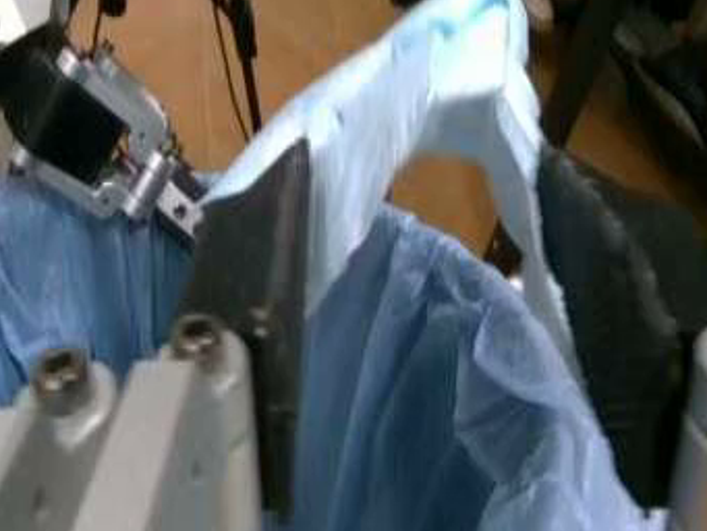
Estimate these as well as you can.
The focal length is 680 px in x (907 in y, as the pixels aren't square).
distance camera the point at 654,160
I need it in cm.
202.9 cm

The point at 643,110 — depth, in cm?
194.3 cm

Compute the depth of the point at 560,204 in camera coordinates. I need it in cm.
13.5 cm

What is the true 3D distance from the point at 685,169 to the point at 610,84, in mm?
344 mm

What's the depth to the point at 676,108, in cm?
182.4 cm

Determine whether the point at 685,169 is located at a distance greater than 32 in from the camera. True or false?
true

